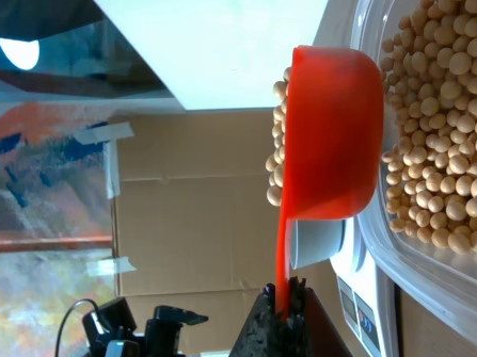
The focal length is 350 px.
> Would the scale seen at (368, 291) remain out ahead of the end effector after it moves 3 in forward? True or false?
true
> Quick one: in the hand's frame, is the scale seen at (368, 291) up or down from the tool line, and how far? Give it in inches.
5.8 in down
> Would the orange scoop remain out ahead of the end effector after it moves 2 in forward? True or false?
false
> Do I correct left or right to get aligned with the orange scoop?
right
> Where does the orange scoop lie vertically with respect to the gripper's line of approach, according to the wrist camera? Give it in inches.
2.0 in up
